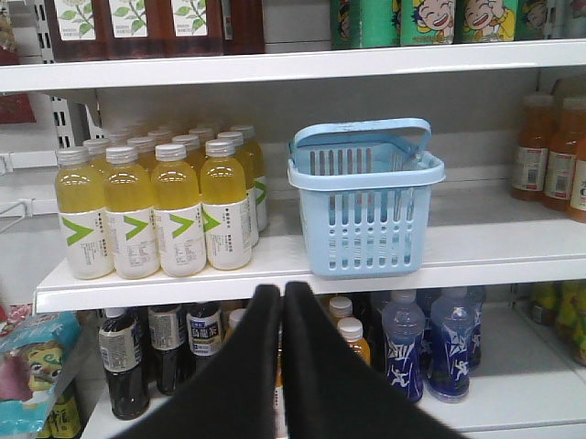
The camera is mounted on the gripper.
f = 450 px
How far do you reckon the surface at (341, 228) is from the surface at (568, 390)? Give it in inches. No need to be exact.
22 inches.
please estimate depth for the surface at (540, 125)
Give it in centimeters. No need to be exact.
83 centimeters.
